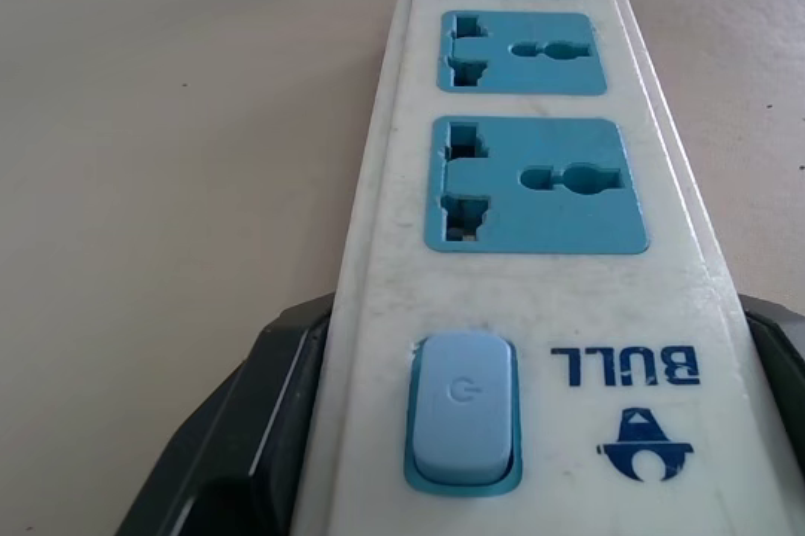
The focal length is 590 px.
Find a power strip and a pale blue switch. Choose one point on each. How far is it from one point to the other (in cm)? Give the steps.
Power strip: pixel (548, 432), depth ≈ 6.9 cm
Pale blue switch: pixel (462, 436), depth ≈ 6.5 cm
Difference in the image plane ≈ 1.0 cm
Depth difference = 6.9 - 6.5 = 0.4 cm
Total distance = √(difference in the image plane² + depth difference²) = √(1.0² + 0.4²) = 1.1 cm
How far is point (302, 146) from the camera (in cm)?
14.7
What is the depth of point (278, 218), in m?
0.130
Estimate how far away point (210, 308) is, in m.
0.114
